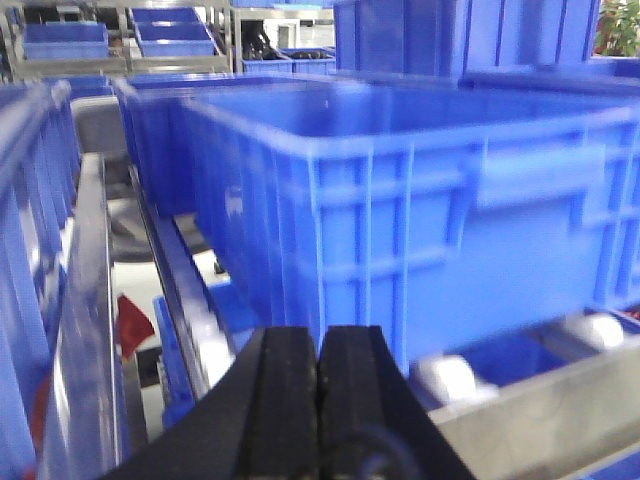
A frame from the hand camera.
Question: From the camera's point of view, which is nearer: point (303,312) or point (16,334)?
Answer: point (16,334)

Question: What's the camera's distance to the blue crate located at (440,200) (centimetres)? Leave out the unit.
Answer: 30.1

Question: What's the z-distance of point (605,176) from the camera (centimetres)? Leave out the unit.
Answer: 34.9

